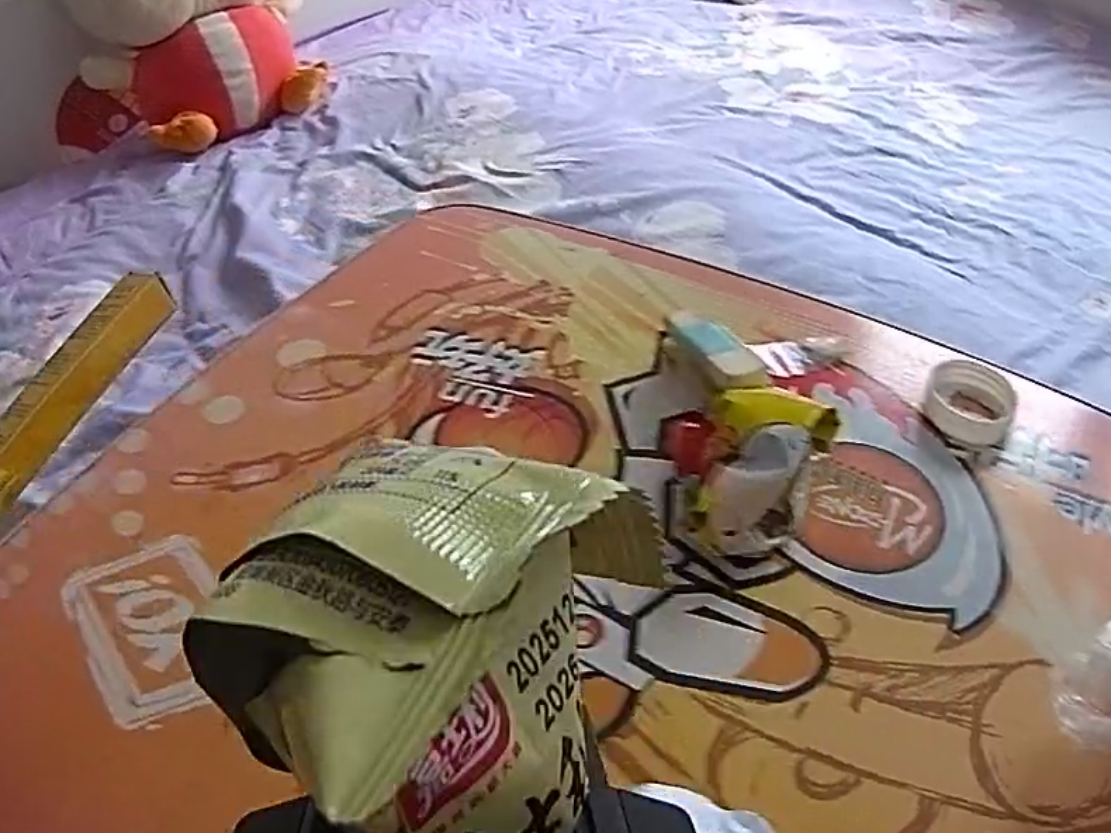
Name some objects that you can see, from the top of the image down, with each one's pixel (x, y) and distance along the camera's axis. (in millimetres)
1. tape roll: [971, 404], 306 mm
2. yellow snack wrapper: [741, 412], 278 mm

